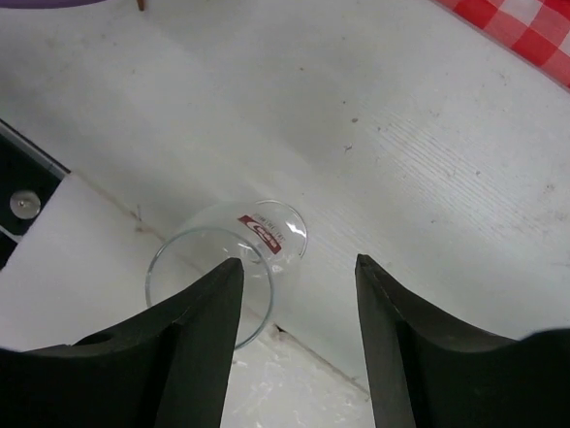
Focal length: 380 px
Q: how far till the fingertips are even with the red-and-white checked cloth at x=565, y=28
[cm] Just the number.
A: 26.6
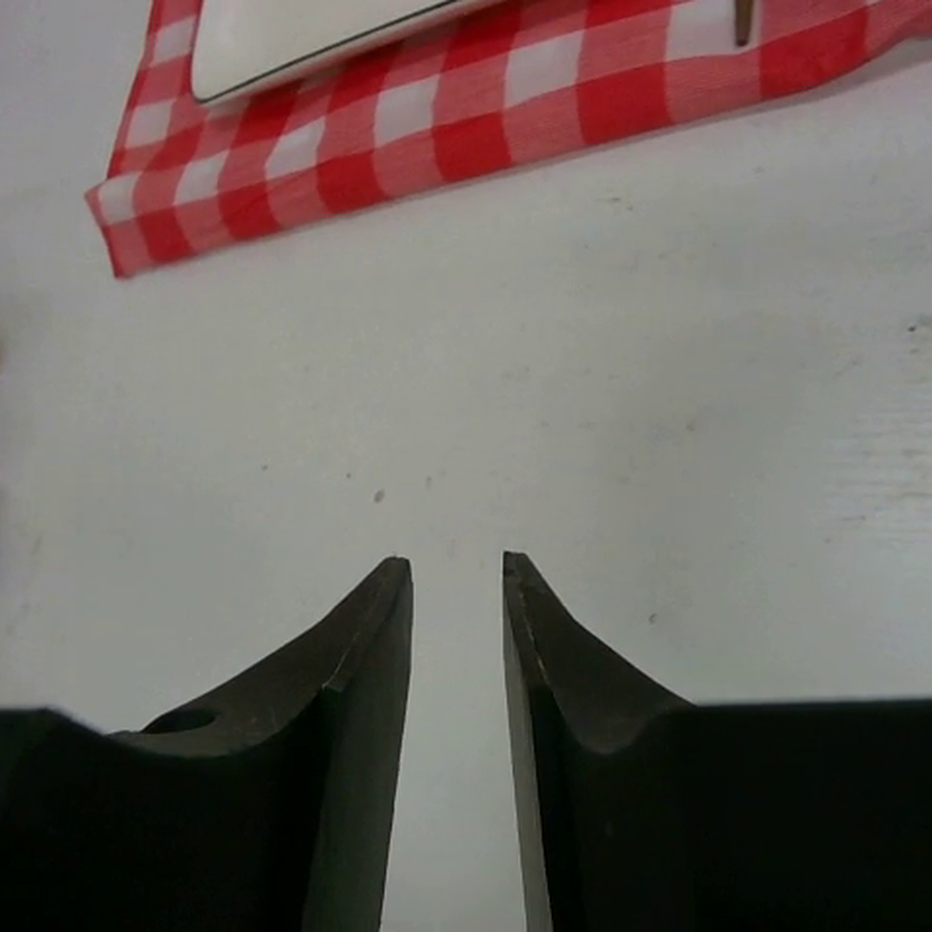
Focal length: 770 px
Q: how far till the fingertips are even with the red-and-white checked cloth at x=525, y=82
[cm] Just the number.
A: 22.3
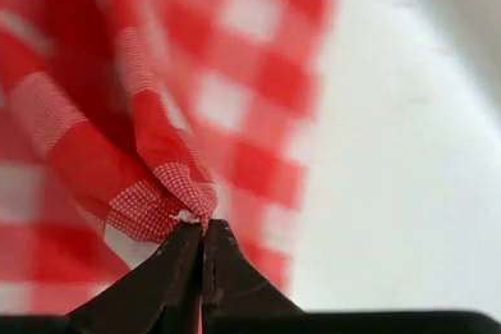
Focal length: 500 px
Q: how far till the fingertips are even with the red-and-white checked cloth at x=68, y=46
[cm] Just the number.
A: 13.4
